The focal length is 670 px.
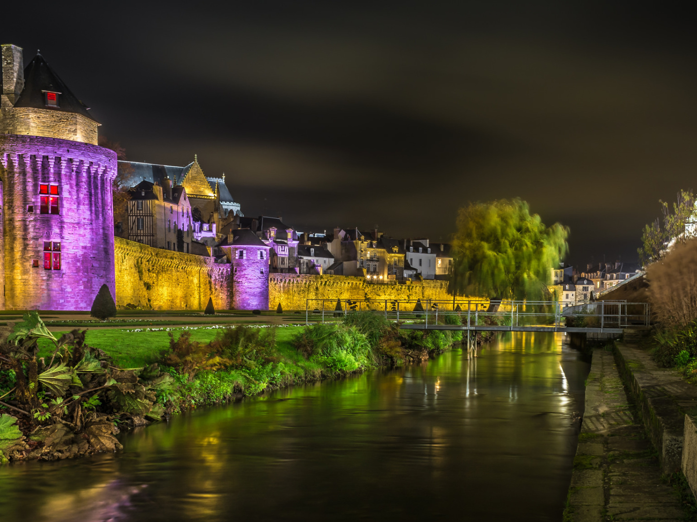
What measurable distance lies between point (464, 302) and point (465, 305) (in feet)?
102

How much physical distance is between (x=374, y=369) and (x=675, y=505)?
19.8 m

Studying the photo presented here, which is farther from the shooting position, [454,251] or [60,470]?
[454,251]

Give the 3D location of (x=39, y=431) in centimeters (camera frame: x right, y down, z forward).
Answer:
(-515, 285, 1107)

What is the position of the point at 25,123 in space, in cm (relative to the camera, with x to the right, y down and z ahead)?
(-1629, -694, 3344)

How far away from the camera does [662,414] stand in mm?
7456

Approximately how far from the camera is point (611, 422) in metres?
10.5

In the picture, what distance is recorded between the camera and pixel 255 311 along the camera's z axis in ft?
149

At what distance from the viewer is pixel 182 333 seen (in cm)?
1758

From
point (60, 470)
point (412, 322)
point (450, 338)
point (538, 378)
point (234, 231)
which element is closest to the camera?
point (60, 470)

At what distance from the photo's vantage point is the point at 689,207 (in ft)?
114

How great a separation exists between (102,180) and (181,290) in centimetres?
1771

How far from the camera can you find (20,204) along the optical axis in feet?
108

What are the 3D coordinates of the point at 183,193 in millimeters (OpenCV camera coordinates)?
(-18677, -7621, 75248)

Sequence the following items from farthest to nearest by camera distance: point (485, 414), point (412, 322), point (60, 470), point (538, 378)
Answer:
point (412, 322) > point (538, 378) > point (485, 414) > point (60, 470)

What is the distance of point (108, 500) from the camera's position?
29.6 ft

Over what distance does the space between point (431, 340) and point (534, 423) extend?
1878 centimetres

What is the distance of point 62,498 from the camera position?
900cm

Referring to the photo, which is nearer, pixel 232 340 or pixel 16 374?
pixel 16 374

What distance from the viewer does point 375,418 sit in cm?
1525

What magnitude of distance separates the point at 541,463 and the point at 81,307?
2869cm

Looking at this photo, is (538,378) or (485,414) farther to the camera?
(538,378)

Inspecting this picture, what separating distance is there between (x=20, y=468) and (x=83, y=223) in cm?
2621
